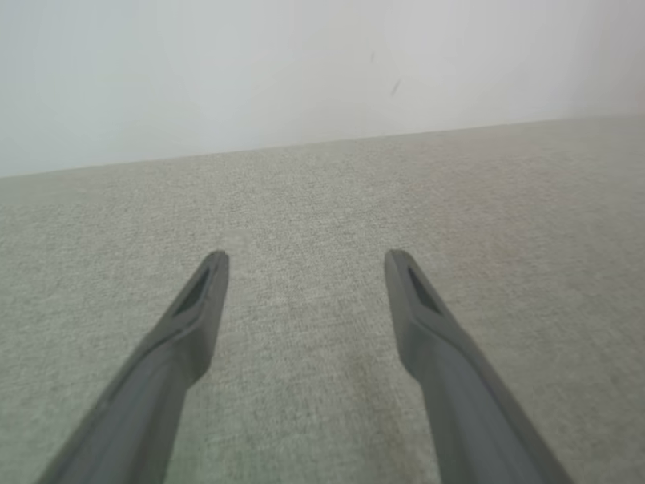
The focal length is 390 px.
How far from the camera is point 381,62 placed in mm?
464

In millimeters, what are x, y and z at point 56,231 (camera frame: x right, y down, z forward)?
(-141, -6, 198)

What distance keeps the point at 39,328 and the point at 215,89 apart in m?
0.350

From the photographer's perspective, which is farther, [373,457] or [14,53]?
[14,53]

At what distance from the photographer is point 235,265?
172 millimetres

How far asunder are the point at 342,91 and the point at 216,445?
43.5cm

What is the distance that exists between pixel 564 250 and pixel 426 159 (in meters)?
0.120

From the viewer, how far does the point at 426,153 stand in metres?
0.290

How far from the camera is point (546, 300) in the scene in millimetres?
154

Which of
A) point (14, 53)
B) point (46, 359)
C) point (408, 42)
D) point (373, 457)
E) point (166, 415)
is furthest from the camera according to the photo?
point (408, 42)

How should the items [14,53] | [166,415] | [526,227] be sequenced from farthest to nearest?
[14,53]
[526,227]
[166,415]

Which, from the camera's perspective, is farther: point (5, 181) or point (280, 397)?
point (5, 181)

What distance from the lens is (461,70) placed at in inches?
19.55

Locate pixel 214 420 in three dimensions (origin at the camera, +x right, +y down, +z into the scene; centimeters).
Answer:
(-3.2, 5.3, 11.3)

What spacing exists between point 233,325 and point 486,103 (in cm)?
51.0

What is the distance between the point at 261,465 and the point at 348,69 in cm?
44.2

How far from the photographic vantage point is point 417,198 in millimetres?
222

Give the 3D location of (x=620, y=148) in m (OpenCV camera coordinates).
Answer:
(0.227, -0.071, 0.301)

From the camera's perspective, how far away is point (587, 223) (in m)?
0.202

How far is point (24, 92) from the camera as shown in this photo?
37.2 cm

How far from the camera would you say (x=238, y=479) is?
0.101 meters

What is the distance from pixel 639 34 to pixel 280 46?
0.503 meters
